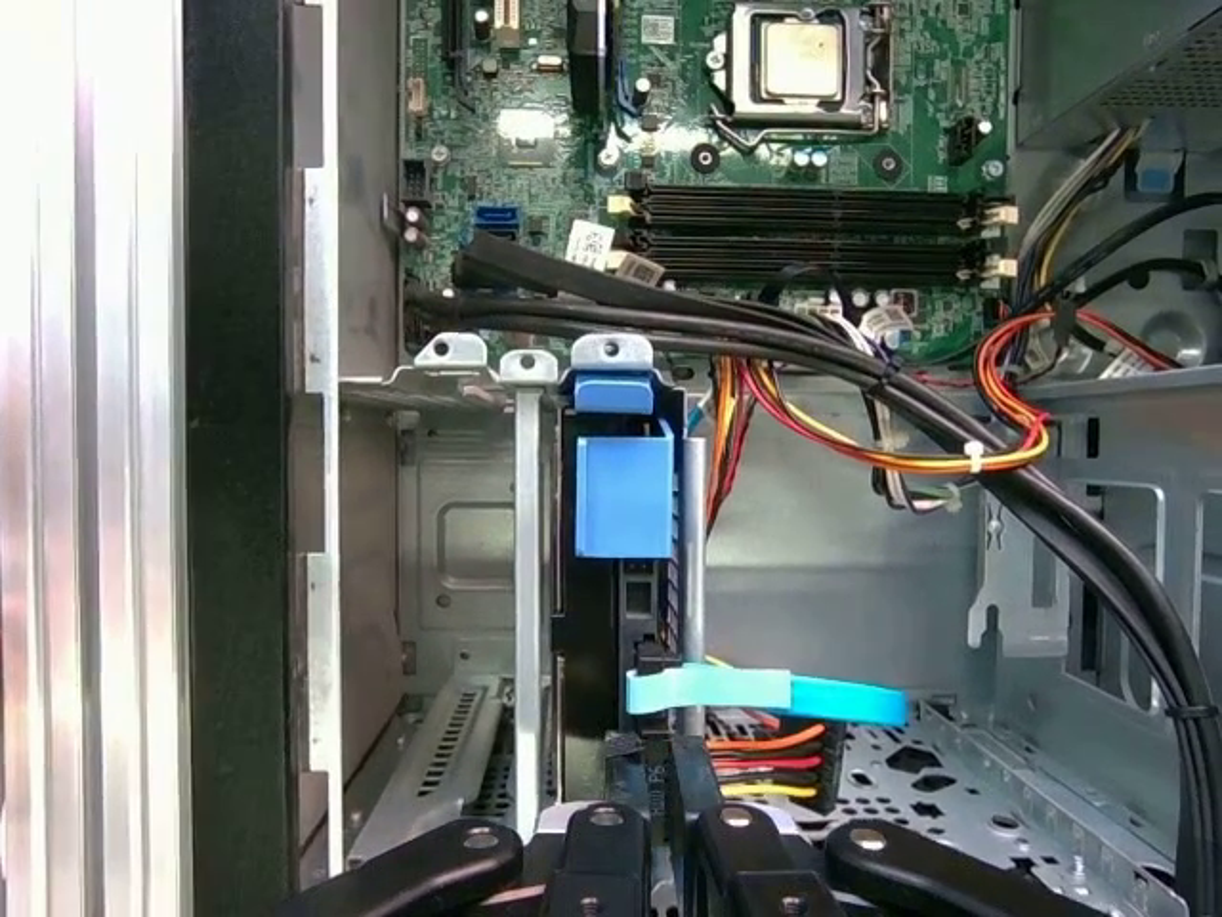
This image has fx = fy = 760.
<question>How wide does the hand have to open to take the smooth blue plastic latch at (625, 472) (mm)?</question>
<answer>20</answer>
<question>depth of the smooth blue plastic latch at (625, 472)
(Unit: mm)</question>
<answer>162</answer>
